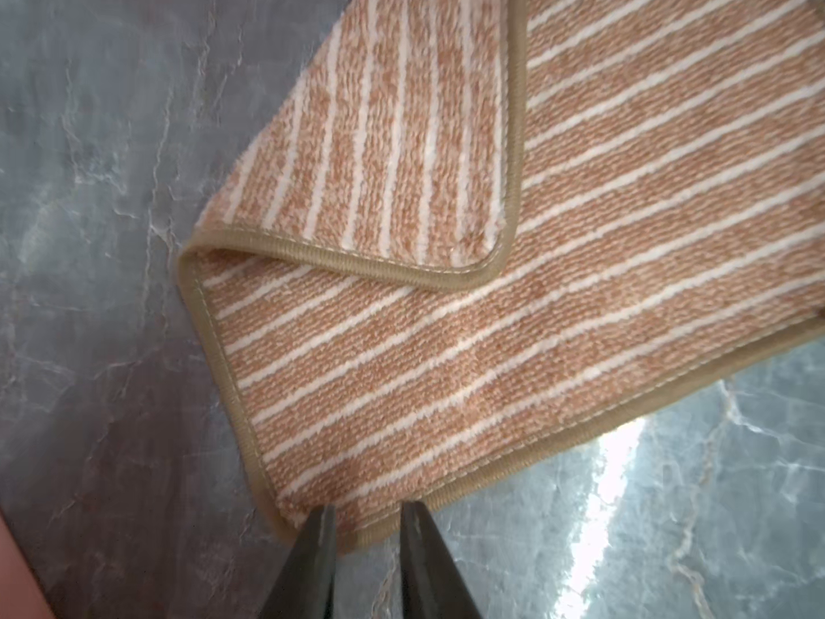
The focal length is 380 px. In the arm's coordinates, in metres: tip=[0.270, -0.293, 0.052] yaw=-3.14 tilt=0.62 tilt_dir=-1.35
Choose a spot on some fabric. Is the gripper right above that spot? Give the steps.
Fabric: pixel (691, 157)
Going straight down, the gripper lands at: (387, 472)
Gap right in the image ≈ 0.107 m
Gap up in the image ≈ 0.102 m
Image right, in the arm's axes = (cos(yaw), sin(yaw)) = (cos(-3.14), sin(-3.14)) = (-1.000, -0.002)
Image up, in the arm's axes = (-sin(yaw), cos(yaw)) = (0.002, -1.000)
Move = gap right × image right + gap up × image up = 0.107 × (-1.000, -0.002) + 0.102 × (0.002, -1.000) = (-0.107, -0.102) m
New position = tip + move = (0.270, -0.293) + (-0.107, -0.102) = (0.163, -0.395) m
Distance to move = √((-0.107)² + (-0.102)²) = 0.148 m
Lined up (within 0.02 m)? 0.148 ≥ 0.02, so no
